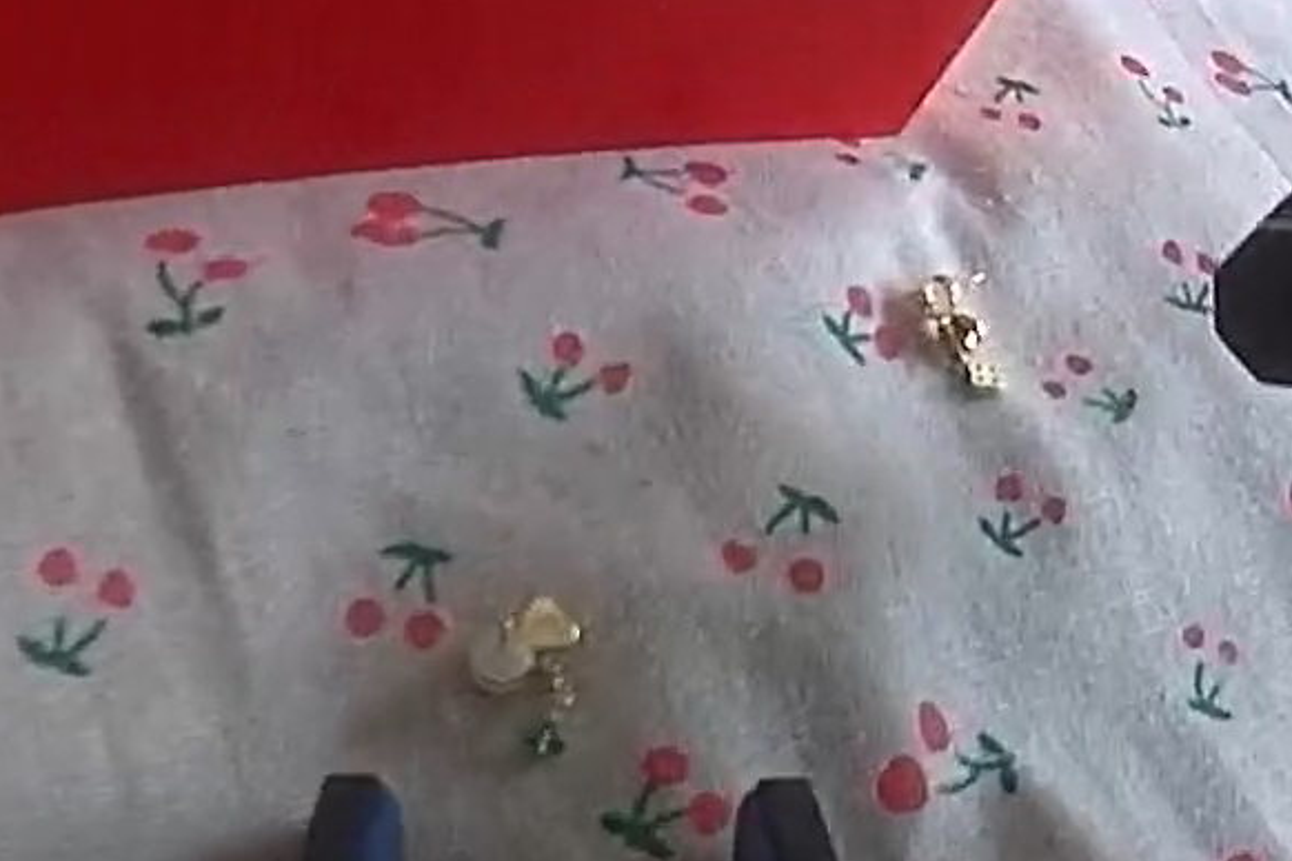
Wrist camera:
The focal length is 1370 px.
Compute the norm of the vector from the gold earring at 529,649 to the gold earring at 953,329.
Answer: Roughly 7.3 centimeters.
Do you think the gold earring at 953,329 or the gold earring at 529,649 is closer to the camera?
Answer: The gold earring at 529,649, it seems.
